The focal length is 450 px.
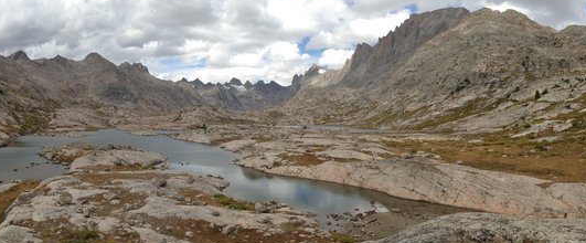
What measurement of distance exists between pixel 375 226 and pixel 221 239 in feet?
70.5

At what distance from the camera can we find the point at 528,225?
60.0ft

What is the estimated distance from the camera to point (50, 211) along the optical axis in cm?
4870

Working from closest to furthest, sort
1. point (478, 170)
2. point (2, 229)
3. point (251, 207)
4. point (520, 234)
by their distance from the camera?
point (520, 234) → point (2, 229) → point (251, 207) → point (478, 170)

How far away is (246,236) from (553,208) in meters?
42.1

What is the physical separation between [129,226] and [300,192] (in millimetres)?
38068

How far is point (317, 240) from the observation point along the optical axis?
4636 centimetres

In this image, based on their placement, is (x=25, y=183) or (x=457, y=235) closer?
(x=457, y=235)

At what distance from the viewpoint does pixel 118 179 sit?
7144cm

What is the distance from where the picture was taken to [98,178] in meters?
73.6

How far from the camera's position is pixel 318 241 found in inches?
1809

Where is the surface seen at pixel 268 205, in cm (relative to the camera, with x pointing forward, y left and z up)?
(6365, 326, -1197)

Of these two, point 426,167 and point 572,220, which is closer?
point 572,220

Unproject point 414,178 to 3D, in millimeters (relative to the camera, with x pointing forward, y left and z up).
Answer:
(75494, -21069, -9860)

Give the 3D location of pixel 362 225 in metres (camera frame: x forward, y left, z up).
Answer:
(57.71, -9.19, -13.71)

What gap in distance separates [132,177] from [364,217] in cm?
3906

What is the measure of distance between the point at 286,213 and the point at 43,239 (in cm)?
2846

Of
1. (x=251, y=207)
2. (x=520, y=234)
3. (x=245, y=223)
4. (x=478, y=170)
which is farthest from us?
(x=478, y=170)

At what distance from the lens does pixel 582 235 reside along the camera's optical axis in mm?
16442

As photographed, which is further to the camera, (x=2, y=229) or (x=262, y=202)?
(x=262, y=202)

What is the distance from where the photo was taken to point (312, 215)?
61699 millimetres

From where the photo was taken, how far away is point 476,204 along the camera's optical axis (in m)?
65.2

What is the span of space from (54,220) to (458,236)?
41066mm
